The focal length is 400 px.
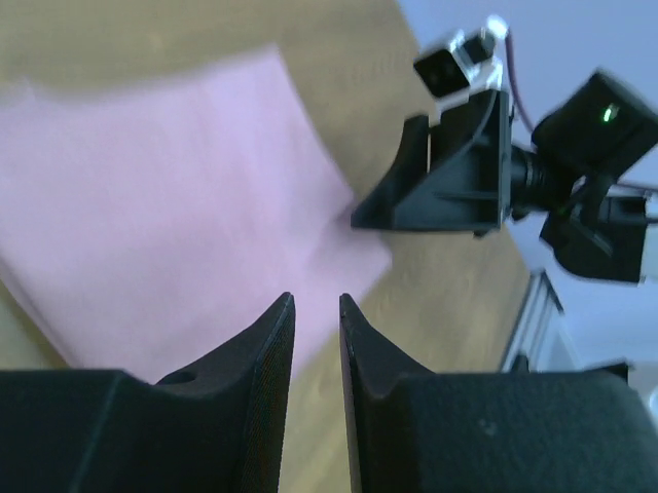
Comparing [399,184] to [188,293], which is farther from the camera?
[399,184]

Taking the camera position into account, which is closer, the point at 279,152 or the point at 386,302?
the point at 279,152

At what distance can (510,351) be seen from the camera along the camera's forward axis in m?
0.548

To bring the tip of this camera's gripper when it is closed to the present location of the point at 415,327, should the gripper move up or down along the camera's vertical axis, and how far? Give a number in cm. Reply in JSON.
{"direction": "down", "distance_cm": 5.8}

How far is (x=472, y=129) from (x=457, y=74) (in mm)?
71

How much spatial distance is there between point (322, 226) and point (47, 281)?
0.202 meters

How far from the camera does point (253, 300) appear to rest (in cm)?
27.9

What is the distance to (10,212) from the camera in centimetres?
19.3

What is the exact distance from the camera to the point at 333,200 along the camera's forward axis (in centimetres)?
36.3

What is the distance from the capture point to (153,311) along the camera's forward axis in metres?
0.230

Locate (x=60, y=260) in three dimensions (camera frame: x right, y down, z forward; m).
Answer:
(-0.138, 0.005, 0.203)

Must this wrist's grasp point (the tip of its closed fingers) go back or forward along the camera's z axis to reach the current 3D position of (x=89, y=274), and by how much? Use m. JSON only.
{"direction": "forward", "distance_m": 0.062}

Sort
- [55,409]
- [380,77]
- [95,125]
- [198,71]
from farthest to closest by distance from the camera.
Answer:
[380,77] → [198,71] → [95,125] → [55,409]

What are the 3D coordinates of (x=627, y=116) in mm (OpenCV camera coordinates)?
(211, -96, 283)

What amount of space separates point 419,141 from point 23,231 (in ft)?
0.880

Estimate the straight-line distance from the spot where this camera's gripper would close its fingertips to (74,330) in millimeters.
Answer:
135

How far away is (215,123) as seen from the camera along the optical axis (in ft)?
0.953

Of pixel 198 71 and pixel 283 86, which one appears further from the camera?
pixel 283 86

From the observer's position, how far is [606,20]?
20.06 inches

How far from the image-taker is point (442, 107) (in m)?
0.568

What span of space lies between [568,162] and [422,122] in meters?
0.121

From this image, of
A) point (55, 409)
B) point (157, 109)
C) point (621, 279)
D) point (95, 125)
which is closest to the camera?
point (55, 409)

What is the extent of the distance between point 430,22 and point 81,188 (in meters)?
0.585

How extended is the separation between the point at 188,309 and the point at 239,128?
0.469ft

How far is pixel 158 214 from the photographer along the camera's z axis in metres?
0.245

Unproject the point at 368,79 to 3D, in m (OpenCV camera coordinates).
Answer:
(0.042, -0.195, 0.454)

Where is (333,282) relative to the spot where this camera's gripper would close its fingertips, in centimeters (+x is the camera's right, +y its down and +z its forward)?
(0.8, 0.8, 18.9)
